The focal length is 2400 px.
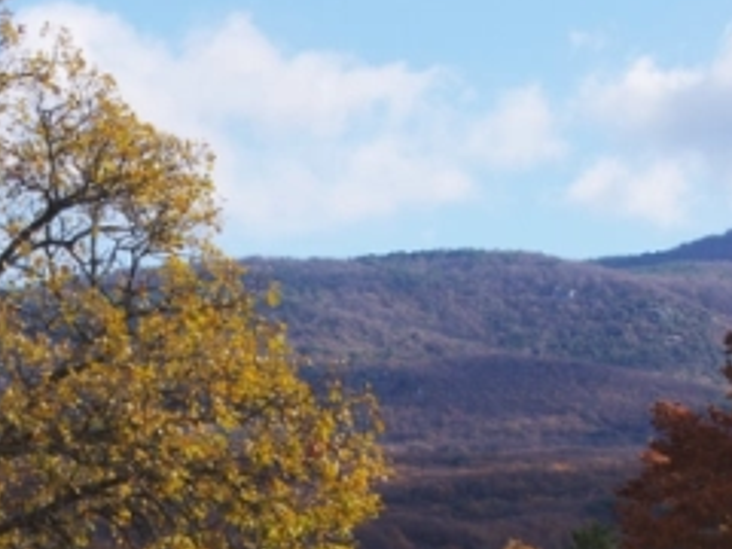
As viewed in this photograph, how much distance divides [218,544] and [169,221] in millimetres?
2470

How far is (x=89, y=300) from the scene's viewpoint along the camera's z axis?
16.8 meters

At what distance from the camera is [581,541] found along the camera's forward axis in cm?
7174

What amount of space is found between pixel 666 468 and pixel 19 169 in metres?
13.0

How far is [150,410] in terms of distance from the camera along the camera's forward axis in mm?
16319

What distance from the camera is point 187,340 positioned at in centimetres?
1657

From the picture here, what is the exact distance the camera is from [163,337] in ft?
54.6

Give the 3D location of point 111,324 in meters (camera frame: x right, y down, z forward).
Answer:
(-1.75, 0.34, 16.43)

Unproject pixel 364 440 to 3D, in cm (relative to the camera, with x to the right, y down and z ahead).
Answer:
(-1, 119, 1711)

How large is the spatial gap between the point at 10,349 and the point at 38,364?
0.23m

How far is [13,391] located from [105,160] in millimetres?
2204

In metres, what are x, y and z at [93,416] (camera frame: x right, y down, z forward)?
(-1.87, 0.97, 16.32)

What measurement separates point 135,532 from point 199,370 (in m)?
1.31

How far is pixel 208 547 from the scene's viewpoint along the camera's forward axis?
16.7 meters

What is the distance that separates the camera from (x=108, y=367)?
53.7 feet

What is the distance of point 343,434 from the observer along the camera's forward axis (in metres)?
17.3

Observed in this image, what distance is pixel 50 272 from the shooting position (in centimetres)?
1726
